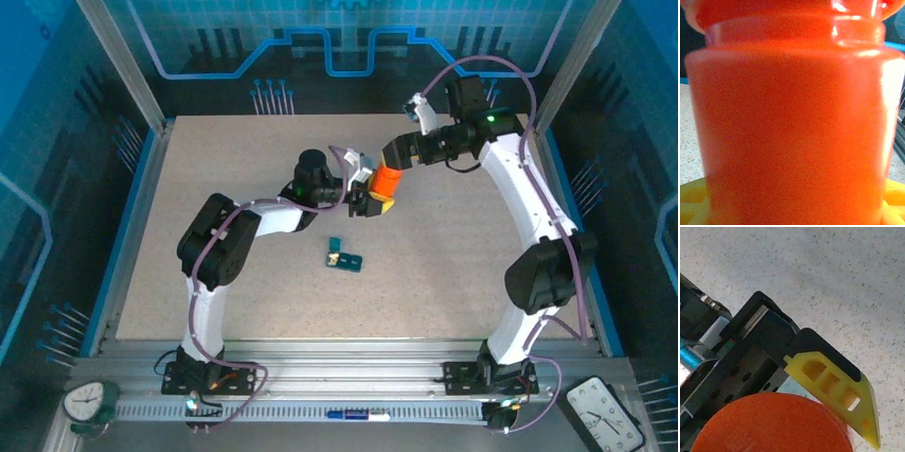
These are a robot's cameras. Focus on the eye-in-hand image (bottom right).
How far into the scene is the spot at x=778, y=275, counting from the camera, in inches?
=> 17.3
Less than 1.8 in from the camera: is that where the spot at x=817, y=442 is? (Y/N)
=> N
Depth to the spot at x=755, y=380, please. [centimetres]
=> 20.5
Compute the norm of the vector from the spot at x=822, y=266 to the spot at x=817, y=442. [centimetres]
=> 33.8
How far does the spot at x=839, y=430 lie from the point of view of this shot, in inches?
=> 3.9
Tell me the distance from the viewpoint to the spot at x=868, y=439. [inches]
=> 6.7
